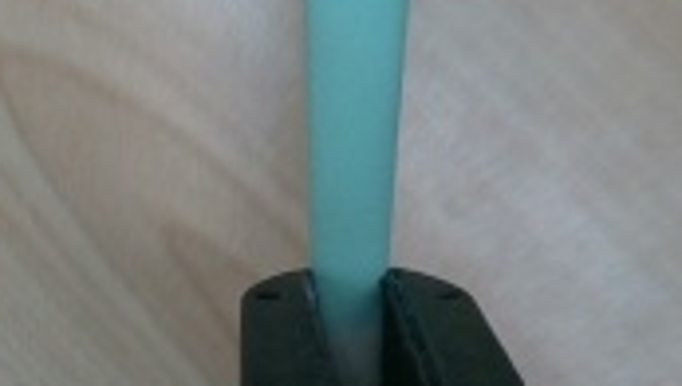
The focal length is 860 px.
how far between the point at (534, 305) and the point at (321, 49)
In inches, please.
2.7 in
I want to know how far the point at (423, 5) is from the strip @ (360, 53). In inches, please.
2.2 in
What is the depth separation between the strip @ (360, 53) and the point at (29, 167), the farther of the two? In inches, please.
1.9 in
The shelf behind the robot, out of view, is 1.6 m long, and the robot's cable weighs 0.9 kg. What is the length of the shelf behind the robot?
1.6 m
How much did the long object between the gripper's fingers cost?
Can't tell from the photo.
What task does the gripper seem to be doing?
Grasping a long, thin object.
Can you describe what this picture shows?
Two dark gripper fingers are on either side of a long, flat teal object above a pale wood-grain surface.
